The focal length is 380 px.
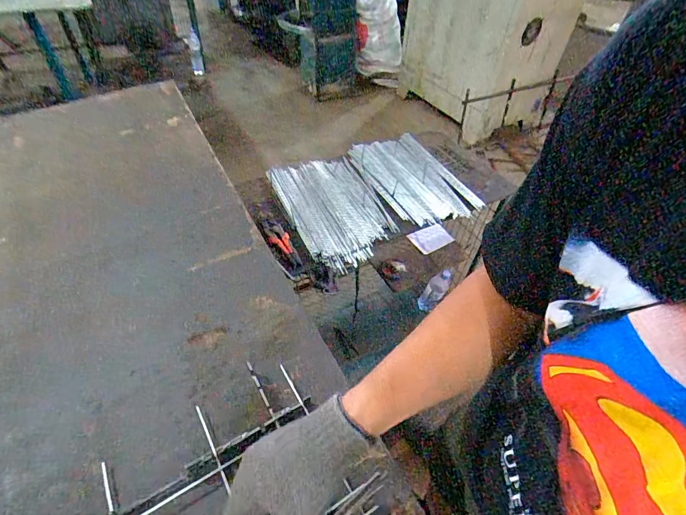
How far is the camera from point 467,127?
215.4 centimetres

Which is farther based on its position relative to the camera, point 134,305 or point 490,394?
point 134,305

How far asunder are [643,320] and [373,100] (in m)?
2.604

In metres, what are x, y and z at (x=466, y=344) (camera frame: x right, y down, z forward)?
(0.123, 0.087, 0.382)

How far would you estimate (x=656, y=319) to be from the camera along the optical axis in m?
0.187

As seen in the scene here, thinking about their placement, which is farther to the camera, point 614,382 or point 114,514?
point 114,514

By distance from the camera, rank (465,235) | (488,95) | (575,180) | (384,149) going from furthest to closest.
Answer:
(488,95) > (465,235) > (384,149) > (575,180)

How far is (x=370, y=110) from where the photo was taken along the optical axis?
8.489ft

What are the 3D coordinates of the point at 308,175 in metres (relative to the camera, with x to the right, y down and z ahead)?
(-0.096, -0.231, 1.069)

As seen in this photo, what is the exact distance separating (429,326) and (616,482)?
0.640 feet

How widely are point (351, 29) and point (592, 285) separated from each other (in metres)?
2.254

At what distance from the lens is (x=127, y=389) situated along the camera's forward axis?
53.0 centimetres

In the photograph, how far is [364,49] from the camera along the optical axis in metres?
2.422

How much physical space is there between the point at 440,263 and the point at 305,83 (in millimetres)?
1684

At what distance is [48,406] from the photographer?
505 mm

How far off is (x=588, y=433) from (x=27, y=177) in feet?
3.542

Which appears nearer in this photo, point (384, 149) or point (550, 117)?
point (384, 149)

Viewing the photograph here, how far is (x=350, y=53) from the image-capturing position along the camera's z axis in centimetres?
239.1

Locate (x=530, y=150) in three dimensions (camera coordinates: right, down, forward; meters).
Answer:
(1.116, -0.639, 2.270)

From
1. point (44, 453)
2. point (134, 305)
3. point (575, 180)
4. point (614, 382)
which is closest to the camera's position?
point (614, 382)

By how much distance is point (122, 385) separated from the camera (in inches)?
20.96

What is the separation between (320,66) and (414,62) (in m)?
0.647

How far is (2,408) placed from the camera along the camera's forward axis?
50.5cm
